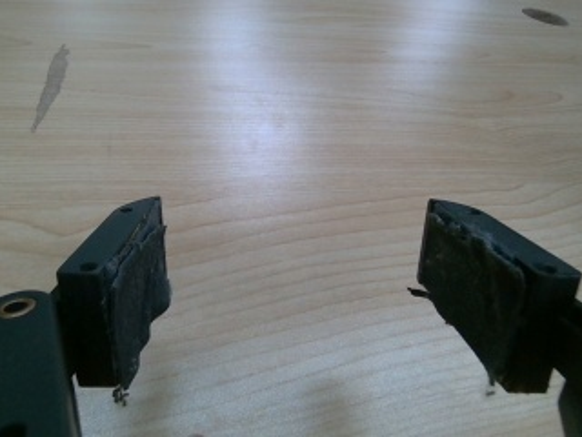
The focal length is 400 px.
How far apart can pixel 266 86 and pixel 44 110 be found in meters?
0.121

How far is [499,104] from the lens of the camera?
27.8 centimetres

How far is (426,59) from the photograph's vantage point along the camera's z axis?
0.311 meters

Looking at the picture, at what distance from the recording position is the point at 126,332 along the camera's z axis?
0.070m

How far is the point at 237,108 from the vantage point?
0.697 feet

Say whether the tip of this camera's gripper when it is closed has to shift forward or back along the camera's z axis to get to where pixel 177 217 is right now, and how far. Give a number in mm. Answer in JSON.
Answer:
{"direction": "forward", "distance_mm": 39}

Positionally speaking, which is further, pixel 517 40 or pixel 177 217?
pixel 517 40

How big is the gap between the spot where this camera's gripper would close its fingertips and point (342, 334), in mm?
45

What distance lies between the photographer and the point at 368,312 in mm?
140

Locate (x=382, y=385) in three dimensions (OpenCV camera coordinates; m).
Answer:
(0.028, 0.051, 0.123)

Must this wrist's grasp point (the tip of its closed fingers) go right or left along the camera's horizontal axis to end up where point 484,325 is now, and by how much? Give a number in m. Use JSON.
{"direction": "right", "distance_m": 0.038}

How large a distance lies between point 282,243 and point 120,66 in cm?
15.1

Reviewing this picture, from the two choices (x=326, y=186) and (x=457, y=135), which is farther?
(x=457, y=135)

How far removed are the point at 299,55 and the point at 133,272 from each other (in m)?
0.237

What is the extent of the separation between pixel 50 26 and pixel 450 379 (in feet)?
0.947

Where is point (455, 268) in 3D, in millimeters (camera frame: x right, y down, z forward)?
(36, 11, 90)

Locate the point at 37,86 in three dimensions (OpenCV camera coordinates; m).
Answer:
(-0.131, -0.068, 0.192)

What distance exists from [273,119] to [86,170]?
9.9 centimetres

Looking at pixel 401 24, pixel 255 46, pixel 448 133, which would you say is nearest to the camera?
pixel 448 133

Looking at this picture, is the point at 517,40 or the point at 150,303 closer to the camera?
the point at 150,303

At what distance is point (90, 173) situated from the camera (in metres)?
0.157

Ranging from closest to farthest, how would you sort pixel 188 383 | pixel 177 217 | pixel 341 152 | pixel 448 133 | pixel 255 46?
pixel 188 383, pixel 177 217, pixel 341 152, pixel 448 133, pixel 255 46

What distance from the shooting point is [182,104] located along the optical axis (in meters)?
0.205

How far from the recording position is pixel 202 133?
191 millimetres

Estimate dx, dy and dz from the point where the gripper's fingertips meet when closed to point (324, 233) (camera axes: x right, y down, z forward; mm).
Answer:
(14, 4, 50)

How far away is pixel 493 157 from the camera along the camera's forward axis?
0.749ft
